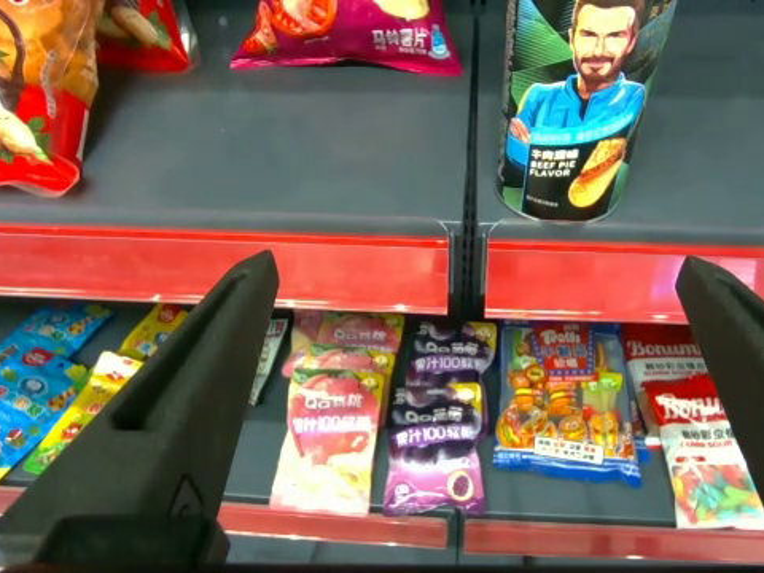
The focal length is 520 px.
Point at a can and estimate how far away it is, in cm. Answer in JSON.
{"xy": [586, 45], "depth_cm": 19.1}
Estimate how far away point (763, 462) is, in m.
0.095
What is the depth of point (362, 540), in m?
0.588
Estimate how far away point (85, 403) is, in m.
0.680
